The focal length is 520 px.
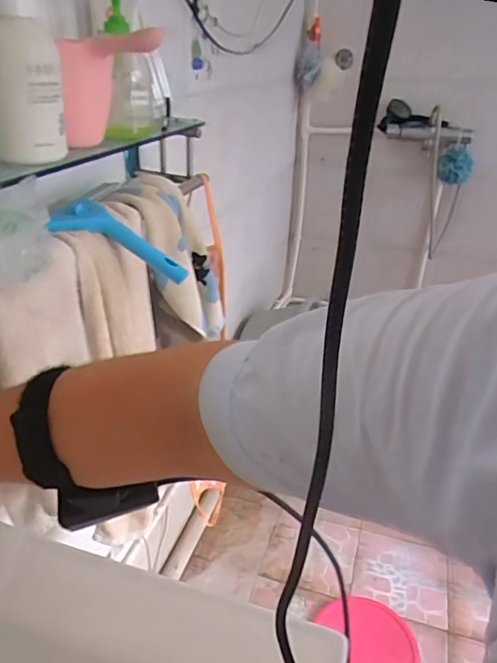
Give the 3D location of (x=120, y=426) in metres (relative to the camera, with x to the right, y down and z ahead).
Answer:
(-0.073, 0.054, 0.296)

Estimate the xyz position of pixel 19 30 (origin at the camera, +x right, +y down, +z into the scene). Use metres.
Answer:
(-0.198, -0.261, 0.448)

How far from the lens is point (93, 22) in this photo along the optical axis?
68.7cm

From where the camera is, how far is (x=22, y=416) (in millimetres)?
307

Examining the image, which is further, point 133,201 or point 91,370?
point 133,201

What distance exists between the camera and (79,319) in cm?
57.0

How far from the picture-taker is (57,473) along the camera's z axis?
0.32 meters

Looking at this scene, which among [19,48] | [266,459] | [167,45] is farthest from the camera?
[167,45]

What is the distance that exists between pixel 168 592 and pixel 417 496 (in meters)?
0.31

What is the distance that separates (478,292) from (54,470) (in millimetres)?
259

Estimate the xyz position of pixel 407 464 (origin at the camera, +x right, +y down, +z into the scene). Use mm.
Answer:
(64, 53, 207)

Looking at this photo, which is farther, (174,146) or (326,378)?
(174,146)

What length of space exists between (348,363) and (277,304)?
1.91 metres

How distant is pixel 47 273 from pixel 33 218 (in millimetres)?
55

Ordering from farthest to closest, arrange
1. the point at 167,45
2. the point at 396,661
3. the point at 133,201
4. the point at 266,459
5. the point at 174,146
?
the point at 396,661
the point at 167,45
the point at 174,146
the point at 133,201
the point at 266,459

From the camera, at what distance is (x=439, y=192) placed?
1.80m

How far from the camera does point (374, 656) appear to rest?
3.880ft

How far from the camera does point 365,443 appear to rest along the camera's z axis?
217 mm

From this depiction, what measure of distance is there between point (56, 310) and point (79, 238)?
0.285 ft

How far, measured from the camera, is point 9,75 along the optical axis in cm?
46.5

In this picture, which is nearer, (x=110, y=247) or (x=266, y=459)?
(x=266, y=459)

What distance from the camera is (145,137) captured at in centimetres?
66.6

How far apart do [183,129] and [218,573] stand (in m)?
1.14
